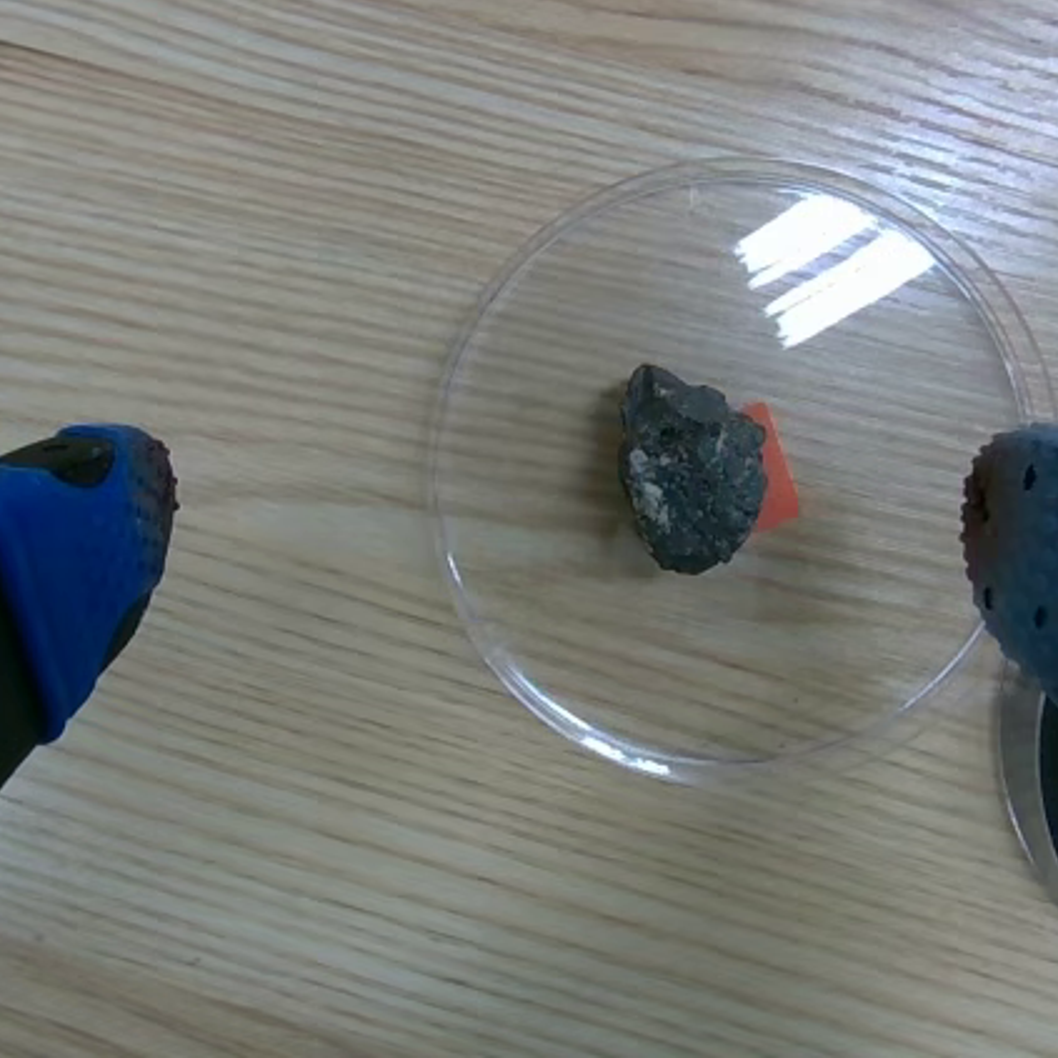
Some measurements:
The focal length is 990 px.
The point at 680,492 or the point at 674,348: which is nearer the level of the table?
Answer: the point at 674,348
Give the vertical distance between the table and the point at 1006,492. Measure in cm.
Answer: 5.6 centimetres
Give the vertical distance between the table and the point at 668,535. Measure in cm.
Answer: 1.7 centimetres
